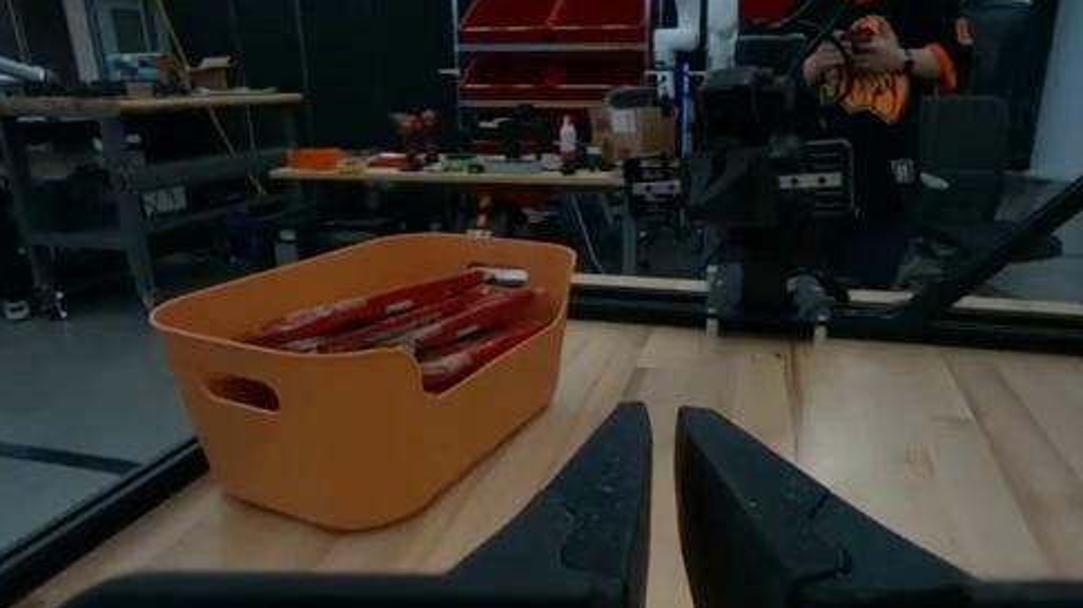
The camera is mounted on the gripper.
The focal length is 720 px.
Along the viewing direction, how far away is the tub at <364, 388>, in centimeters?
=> approximately 38.5 centimeters
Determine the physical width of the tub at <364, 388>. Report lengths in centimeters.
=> approximately 25.4 centimeters
